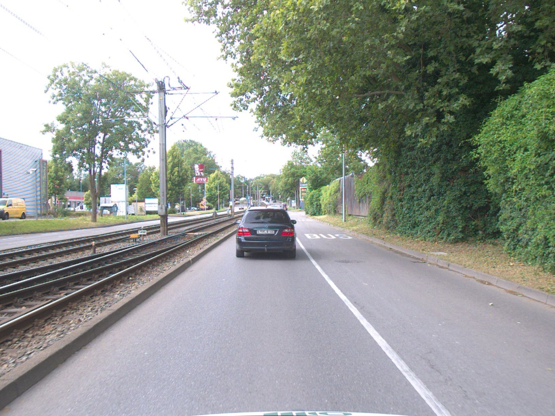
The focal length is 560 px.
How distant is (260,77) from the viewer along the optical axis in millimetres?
20580

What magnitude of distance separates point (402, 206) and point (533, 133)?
12.7m

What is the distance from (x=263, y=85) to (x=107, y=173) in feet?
114

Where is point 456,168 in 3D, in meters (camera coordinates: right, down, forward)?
(5.93, -1.24, 18.54)

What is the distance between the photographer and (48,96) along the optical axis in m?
50.8

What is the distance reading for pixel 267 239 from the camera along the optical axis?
1542 cm

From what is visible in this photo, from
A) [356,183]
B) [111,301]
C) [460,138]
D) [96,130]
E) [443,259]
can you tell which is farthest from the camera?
[96,130]

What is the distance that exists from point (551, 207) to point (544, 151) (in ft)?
4.01

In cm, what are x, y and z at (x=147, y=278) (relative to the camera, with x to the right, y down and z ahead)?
(-269, 139, 1160)

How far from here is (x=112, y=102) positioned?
51229mm

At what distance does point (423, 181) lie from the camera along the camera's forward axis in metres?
20.1

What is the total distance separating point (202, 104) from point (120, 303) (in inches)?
891

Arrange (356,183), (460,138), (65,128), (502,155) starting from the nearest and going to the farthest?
(502,155), (460,138), (356,183), (65,128)

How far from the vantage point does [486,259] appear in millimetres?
13854

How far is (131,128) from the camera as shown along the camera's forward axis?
52.7m

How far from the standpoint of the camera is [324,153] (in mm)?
69537

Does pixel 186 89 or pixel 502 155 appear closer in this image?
pixel 502 155

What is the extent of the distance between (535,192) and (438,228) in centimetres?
797

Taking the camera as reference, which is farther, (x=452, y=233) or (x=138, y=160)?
(x=138, y=160)

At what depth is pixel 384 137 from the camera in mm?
27650

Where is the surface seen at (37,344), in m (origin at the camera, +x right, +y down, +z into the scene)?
(-2.54, 1.38, 5.95)

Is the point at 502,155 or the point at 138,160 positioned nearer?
the point at 502,155

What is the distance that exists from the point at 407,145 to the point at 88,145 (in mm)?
34670
